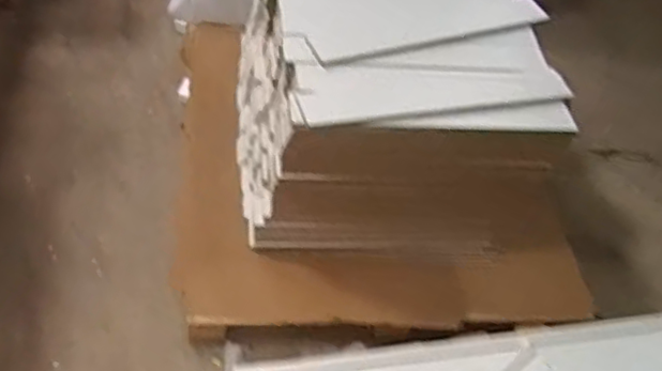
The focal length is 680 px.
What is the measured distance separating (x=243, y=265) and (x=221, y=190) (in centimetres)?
23.5

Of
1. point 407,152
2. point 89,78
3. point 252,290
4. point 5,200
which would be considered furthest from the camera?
point 89,78

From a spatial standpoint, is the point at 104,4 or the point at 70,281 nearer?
the point at 70,281

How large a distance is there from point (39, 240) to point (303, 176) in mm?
760

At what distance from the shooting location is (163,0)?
238.9 centimetres

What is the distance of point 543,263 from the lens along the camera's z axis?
71.73 inches

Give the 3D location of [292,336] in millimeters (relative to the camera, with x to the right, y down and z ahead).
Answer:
(-84, 330, 1461)

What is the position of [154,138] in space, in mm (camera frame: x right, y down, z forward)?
(-515, -138, 1950)

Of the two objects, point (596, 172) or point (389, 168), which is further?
point (596, 172)

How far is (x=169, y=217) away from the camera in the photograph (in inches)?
66.68

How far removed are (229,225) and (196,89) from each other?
51.4 cm

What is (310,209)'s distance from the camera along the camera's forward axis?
58.55 inches

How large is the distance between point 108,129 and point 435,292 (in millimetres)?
1096

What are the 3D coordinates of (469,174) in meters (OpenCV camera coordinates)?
(0.284, -0.021, 1.435)

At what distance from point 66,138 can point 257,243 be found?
0.781 meters

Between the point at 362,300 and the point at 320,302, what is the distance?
94 mm

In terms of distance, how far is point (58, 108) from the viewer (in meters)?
2.050

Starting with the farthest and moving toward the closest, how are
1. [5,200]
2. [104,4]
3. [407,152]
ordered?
1. [104,4]
2. [5,200]
3. [407,152]

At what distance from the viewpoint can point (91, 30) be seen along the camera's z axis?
2.252 metres

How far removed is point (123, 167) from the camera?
1887mm

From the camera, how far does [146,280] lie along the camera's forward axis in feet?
5.208

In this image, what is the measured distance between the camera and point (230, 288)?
156.0cm

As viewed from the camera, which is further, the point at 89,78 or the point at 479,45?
the point at 89,78
